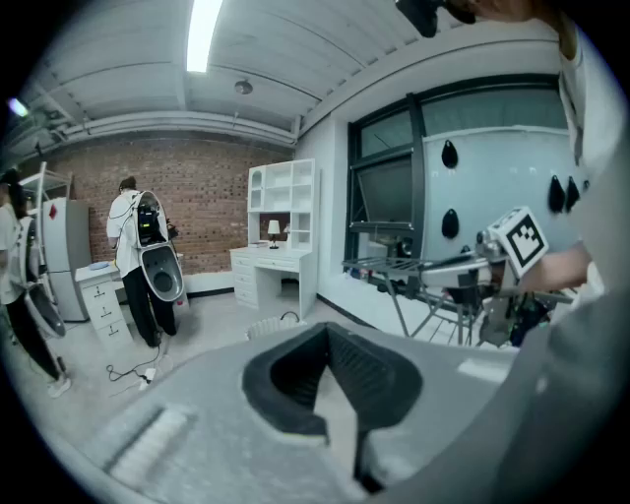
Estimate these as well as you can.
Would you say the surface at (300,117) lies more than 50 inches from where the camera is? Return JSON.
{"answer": true}
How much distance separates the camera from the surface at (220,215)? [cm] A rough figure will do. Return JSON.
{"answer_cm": 191}
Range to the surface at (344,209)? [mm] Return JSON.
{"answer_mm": 1869}
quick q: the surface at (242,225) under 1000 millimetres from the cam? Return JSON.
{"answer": false}
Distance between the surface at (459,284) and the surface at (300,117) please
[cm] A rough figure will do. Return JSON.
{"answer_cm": 283}
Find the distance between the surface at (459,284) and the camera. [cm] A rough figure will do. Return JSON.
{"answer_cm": 15}
